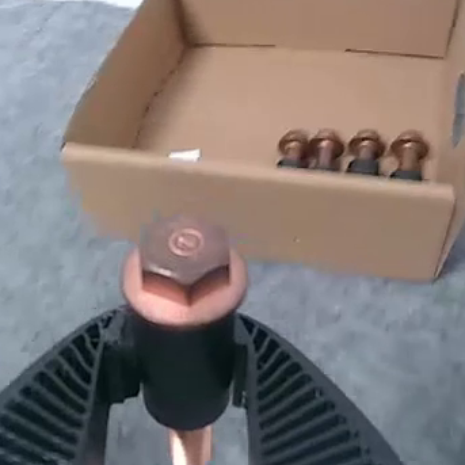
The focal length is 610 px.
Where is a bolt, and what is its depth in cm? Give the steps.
Pixel: (411, 148)
Edge pixels: (392, 153), (425, 157)
Size in pixels = √((425 - 392)² + (157 - 153)²) = 33 px
Real size ≈ 1.8 cm
Distance = focal length × real size / size in pixels = 610 × 1.8 / 33 = 33.3 cm
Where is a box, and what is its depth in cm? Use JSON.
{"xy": [239, 52], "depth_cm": 43.7}
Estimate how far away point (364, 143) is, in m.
0.348
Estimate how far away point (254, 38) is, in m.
0.435
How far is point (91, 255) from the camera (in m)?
0.341
